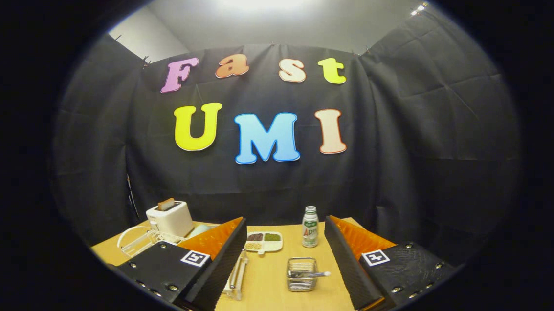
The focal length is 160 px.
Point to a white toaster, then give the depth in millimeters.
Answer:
[169,217], 469 millimeters

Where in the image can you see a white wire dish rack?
(136, 240)

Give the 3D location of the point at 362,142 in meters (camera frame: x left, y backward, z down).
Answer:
(-0.510, -0.868, -0.090)

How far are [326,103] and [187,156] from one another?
2.950 feet

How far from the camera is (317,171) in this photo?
2.837 feet

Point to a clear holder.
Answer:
(236,277)

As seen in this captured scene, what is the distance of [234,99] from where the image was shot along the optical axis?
0.861m

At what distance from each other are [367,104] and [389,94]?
17.5 cm

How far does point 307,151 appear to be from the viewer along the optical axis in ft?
2.860

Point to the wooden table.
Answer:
(266, 297)

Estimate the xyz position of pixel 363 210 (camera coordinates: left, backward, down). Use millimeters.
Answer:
(-524, -831, 394)

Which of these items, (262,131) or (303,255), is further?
(262,131)

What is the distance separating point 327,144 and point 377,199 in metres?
0.501

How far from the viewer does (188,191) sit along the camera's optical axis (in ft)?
2.616

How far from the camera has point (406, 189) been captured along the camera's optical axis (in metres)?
0.585

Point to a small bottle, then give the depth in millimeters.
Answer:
(310, 226), 449 millimeters

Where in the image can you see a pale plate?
[199, 229]

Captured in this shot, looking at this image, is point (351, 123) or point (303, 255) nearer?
point (303, 255)

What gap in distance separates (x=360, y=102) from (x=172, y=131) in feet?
3.924

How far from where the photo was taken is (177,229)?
1.596 ft

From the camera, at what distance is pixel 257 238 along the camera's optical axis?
21.63 inches

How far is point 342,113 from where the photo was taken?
0.901 metres

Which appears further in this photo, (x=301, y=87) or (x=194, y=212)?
(x=301, y=87)
